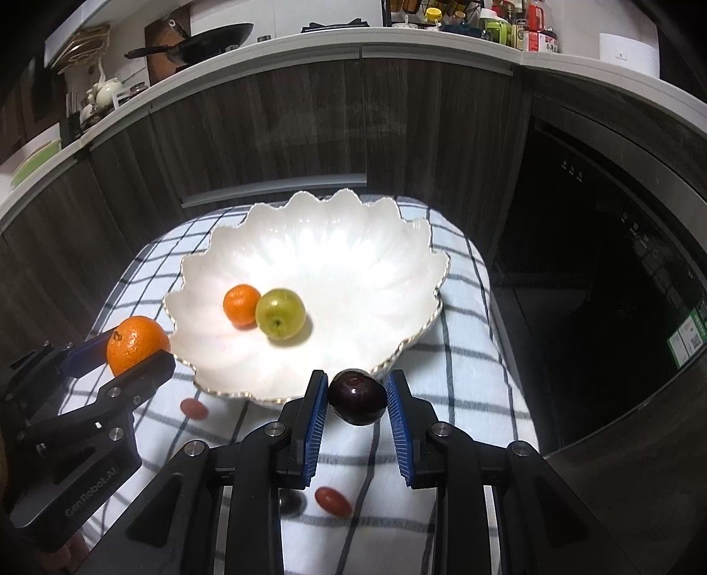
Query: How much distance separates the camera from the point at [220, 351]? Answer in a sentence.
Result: The point at [220, 351] is at a depth of 9.7 in.
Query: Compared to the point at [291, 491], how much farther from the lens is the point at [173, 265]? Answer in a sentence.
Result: The distance from the camera to the point at [173, 265] exceeds that to the point at [291, 491] by 7.8 in.
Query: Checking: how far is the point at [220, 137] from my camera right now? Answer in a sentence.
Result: From the lens, the point at [220, 137] is about 21.6 in away.
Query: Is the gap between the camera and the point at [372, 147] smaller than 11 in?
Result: no
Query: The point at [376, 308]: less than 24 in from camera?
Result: yes
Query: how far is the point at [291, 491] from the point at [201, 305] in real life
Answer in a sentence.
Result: The distance of the point at [201, 305] from the point at [291, 491] is about 8.4 in.
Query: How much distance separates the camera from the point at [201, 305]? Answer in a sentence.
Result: In this image, the depth of the point at [201, 305] is roughly 10.5 in.
